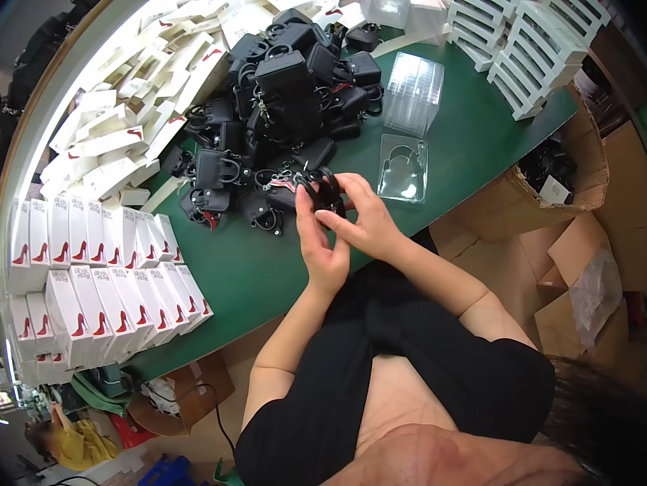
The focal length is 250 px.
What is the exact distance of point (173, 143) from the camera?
1.751 feet

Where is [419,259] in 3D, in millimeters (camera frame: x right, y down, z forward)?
(134, 23, 328)

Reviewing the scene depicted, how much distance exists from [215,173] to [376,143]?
12.97 inches

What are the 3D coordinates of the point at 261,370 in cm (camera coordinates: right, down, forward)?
(-9.7, 20.5, 35.2)

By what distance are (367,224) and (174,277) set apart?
1.371ft

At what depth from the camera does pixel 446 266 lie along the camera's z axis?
0.332 metres

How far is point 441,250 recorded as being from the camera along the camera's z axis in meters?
1.112

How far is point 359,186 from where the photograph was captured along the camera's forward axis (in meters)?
0.316

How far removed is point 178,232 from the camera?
540mm

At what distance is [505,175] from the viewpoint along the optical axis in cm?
48.1

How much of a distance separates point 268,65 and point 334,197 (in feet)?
0.754

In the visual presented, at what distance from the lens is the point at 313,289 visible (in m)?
0.340

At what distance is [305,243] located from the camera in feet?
1.044

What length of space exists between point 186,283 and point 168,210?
203 millimetres

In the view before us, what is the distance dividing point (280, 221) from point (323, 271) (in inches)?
7.88

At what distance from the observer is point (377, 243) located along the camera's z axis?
12.50 inches

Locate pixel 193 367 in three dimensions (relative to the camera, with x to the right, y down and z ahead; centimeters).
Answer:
(-63.5, 61.7, 99.8)
